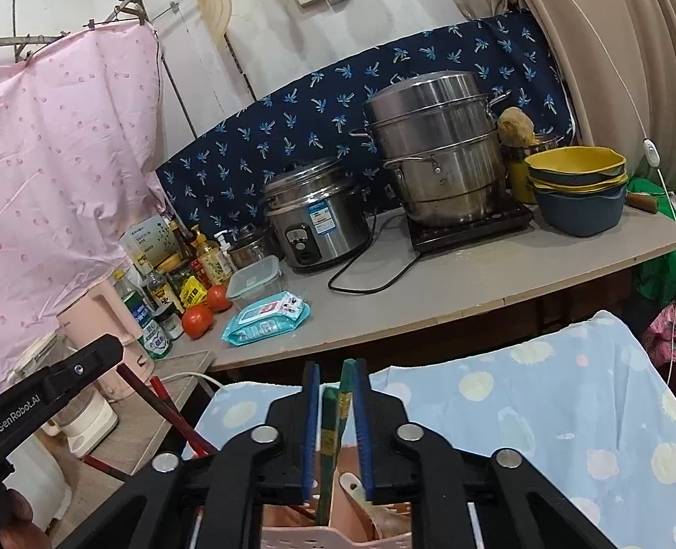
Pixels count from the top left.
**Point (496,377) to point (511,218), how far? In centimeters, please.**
It comes to 39.0cm.

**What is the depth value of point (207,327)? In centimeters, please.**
About 76.5cm.

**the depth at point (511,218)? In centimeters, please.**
Somewhere near 60.5cm.

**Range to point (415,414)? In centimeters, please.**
Depth: 35.8cm.

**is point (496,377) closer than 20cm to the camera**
No

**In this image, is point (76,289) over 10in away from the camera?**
Yes

